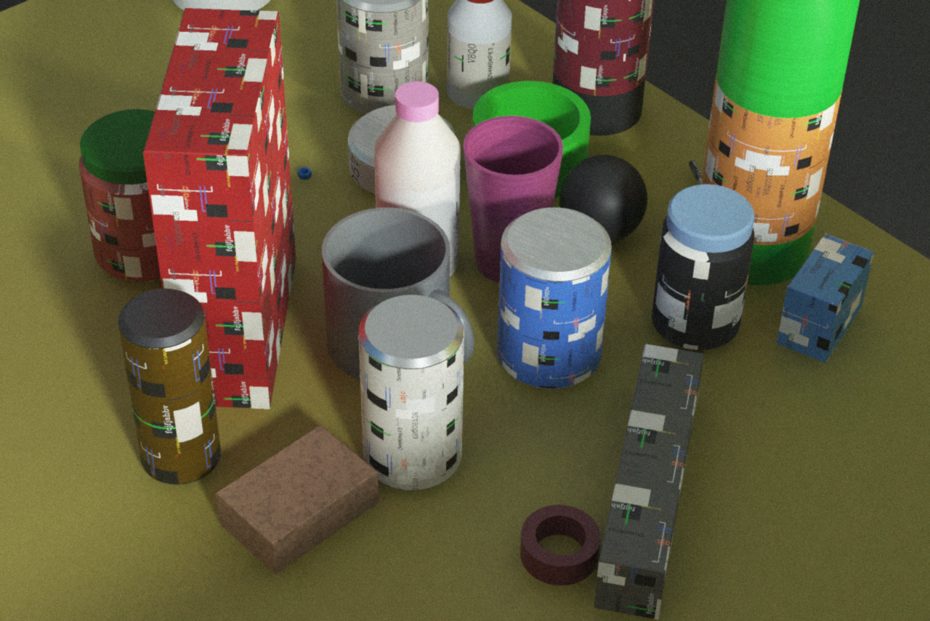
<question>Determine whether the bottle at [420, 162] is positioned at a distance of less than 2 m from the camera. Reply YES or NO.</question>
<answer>YES</answer>
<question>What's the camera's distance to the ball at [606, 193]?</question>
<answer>1.30 m</answer>
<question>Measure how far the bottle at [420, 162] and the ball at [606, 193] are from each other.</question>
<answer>0.15 m</answer>
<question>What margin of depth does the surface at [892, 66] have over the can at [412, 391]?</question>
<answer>1.47 m</answer>
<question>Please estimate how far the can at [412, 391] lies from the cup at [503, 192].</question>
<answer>0.21 m</answer>
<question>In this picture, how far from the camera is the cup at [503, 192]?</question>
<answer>1.24 m</answer>
